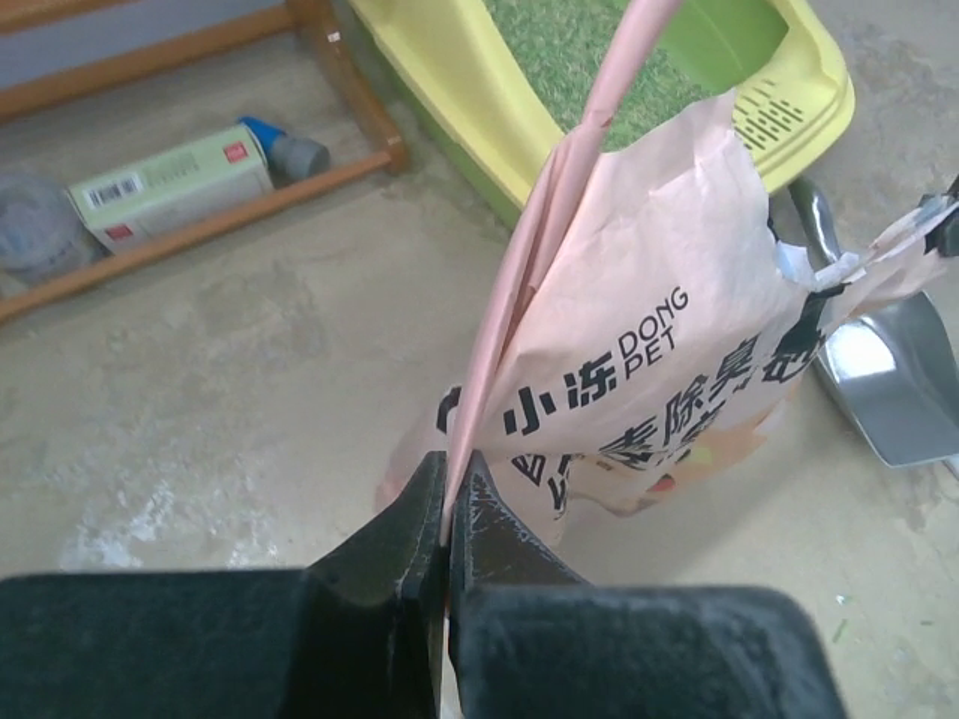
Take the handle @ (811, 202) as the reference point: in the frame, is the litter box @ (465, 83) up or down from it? Up.
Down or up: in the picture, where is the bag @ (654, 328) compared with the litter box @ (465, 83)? Down.
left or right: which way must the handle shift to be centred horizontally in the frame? Left.
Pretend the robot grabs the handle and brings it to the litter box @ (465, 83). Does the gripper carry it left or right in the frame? Left.
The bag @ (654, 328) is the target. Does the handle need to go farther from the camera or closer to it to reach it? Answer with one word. Closer.
